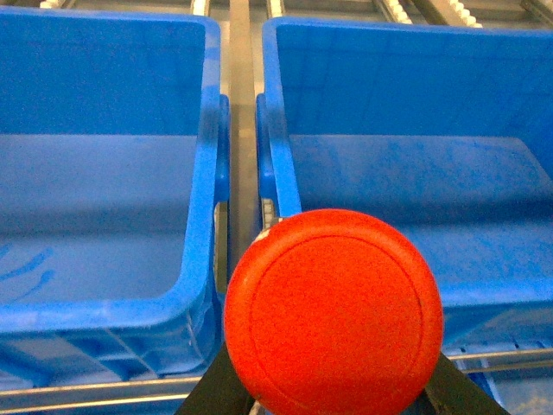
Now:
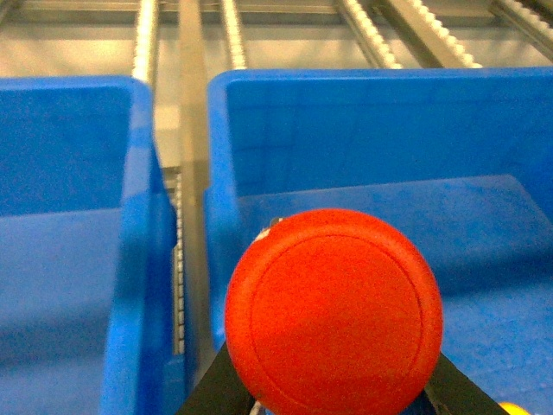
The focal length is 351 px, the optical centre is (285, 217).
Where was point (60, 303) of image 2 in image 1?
[132, 198]
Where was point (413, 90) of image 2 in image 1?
[427, 43]
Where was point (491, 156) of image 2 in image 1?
[498, 116]
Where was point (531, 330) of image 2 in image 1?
[520, 256]
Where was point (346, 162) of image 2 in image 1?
[368, 110]
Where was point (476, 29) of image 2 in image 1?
[504, 23]
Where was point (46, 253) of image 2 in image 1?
[122, 163]
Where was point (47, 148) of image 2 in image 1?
[136, 72]
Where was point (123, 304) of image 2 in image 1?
[205, 144]
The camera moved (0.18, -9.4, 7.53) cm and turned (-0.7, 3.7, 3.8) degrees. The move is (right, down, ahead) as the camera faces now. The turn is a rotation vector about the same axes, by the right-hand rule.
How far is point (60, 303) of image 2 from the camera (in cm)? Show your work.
In image 1: (132, 198)
Lens distortion: small
Corrected for the turn = (132, 198) rotated by (0.7, -3.7, -3.8) degrees = (103, 204)
Parallax in y = 204 − 303 = -99 px
Pixels from centre = 204 − 217 = -13 px
Depth = (focal length × move down − pixels from centre × move ahead) ÷ parallax = (351 × (-9.4) − (-13) × 7.53) ÷ (-99) = (-3299.4 − (-97.89)) ÷ (-99) = -3201.51 ÷ (-99) = 32.3 cm
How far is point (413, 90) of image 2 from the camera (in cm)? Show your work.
In image 1: (427, 43)
Lens distortion: small
Corrected for the turn = (427, 43) rotated by (0.7, -3.7, -3.8) degrees = (390, 33)
Parallax in y = 33 − 90 = -57 px
Pixels from centre = 33 − 217 = -184 px
Depth = (focal length × move down − pixels from centre × move ahead) ÷ parallax = (351 × (-9.4) − (-184) × 7.53) ÷ (-57) = (-3299.4 − (-1385.52)) ÷ (-57) = -1913.88 ÷ (-57) = 33.6 cm
